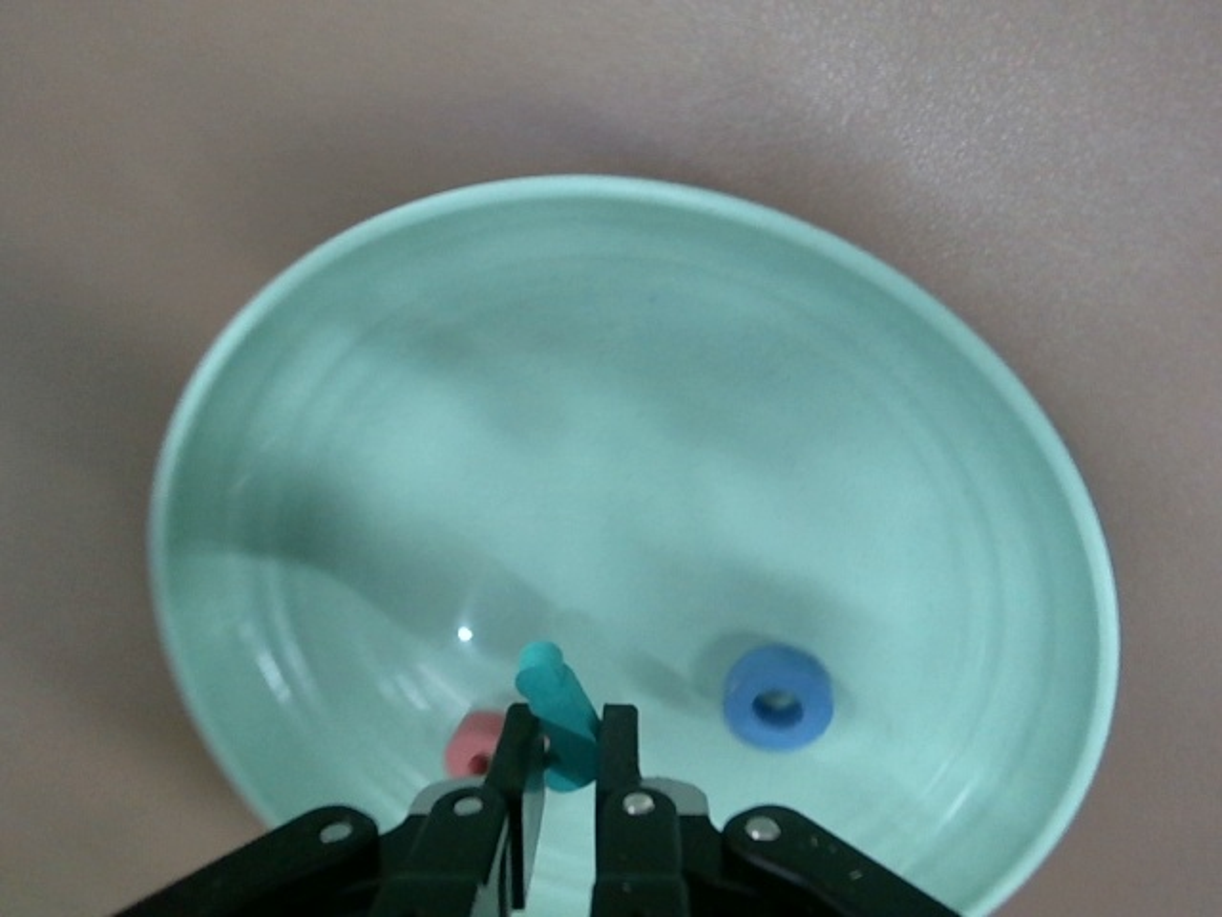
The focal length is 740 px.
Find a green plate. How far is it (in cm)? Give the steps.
Position in the image: (631, 344)
Endpoints: (158, 463), (1114, 589)
Apparent size = √((1114 − 158)² + (589 − 463)²) = 964 px
True size ≈ 18.3 cm
Depth = focal length × true size ÷ apparent size = 740 × 18.3 ÷ 964 = 14.0 cm
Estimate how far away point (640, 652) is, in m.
0.17
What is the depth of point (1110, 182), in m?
0.13
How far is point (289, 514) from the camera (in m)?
0.17
